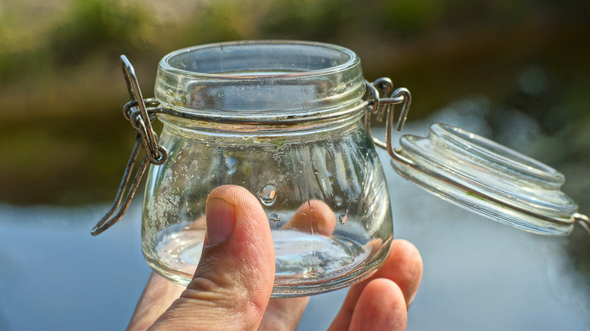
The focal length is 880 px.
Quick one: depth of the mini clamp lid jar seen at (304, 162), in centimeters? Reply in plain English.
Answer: Looking through the camera, the mini clamp lid jar seen at (304, 162) is about 26.9 centimeters away.
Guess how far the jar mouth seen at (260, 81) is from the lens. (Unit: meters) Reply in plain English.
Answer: The jar mouth seen at (260, 81) appears at a camera distance of 0.259 meters.
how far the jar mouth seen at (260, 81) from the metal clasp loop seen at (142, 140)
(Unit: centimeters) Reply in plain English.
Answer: The vector from the jar mouth seen at (260, 81) to the metal clasp loop seen at (142, 140) has a length of 4.2 centimeters.
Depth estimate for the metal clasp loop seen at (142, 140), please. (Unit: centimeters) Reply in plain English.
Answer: Relative to the camera, the metal clasp loop seen at (142, 140) sits at a depth of 26.9 centimeters.
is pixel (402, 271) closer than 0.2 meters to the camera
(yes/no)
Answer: No.
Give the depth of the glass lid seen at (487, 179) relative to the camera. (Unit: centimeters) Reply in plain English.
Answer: The glass lid seen at (487, 179) appears at a camera distance of 29.2 centimeters.
